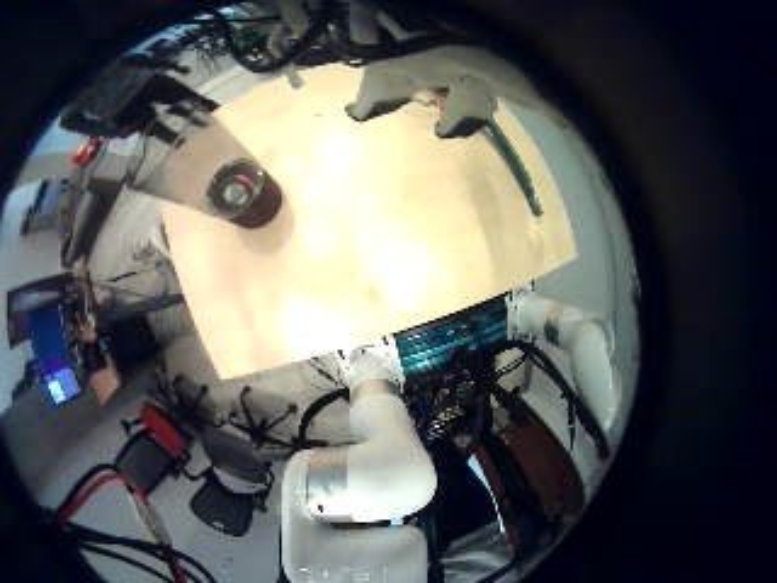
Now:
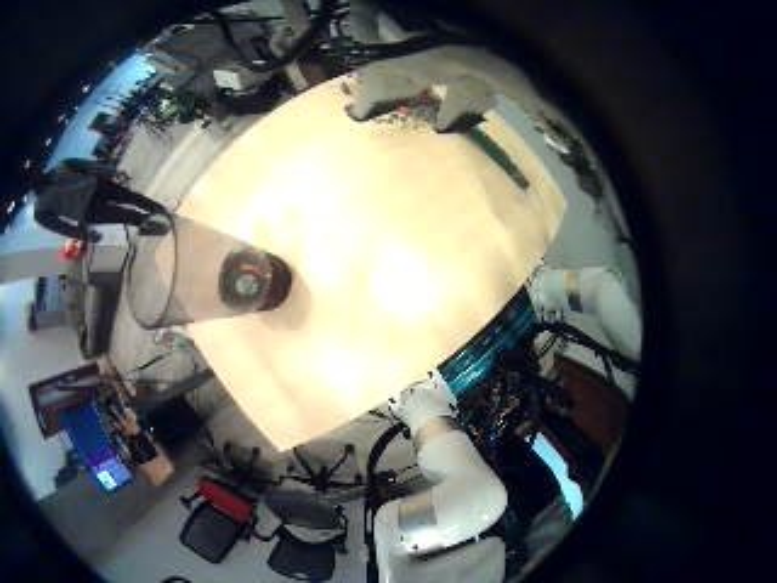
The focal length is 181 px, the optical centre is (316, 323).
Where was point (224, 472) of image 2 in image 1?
[169, 405]
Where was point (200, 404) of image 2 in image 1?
[162, 328]
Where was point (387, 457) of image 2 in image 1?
[326, 426]
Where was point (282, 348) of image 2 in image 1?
[252, 270]
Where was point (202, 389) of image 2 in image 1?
[167, 313]
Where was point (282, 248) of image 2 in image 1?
[283, 176]
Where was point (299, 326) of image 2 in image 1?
[274, 253]
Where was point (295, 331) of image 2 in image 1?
[268, 256]
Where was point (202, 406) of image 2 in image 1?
[164, 332]
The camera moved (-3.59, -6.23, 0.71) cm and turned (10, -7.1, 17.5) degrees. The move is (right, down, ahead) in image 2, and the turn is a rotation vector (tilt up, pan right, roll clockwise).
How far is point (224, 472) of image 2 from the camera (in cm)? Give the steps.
Same point in image 1: (169, 405)
Lens distortion: too large to triangulate
Depth ≈ 147.9 cm
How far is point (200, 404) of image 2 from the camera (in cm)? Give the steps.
Same point in image 1: (162, 328)
Lens distortion: too large to triangulate
Depth ≈ 146.1 cm
